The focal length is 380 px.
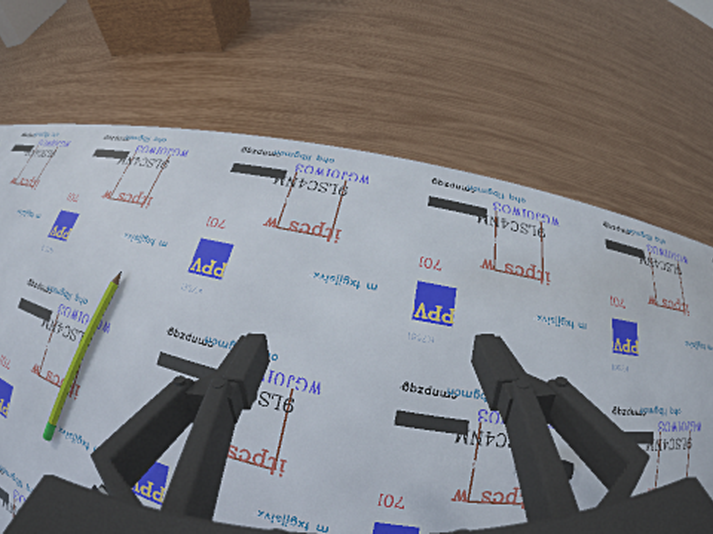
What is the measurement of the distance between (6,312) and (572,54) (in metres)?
2.208

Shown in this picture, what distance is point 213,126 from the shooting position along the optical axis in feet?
3.876

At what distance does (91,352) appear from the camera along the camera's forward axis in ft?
0.742

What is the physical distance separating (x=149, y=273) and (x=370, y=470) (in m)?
0.205

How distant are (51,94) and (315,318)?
2.031 m

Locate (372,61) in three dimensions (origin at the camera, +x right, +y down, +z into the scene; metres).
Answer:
(0.057, -0.810, 1.349)

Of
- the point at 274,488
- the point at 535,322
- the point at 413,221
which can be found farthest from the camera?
the point at 413,221

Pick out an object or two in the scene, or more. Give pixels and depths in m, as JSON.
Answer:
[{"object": "pencil", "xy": [79, 358], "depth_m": 0.218}]

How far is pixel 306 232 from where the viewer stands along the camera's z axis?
10.64 inches

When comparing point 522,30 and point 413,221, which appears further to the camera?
point 522,30

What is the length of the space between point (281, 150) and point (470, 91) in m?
1.251

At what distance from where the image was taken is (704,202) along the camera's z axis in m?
1.161

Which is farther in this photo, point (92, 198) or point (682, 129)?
point (682, 129)

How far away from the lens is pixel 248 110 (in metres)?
1.215

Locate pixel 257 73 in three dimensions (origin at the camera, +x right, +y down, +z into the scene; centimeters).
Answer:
(-38.5, -74.6, 130.5)

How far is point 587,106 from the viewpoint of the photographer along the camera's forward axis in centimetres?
132.9

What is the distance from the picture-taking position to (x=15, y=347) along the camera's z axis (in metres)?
0.221

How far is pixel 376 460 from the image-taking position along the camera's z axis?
0.208 metres
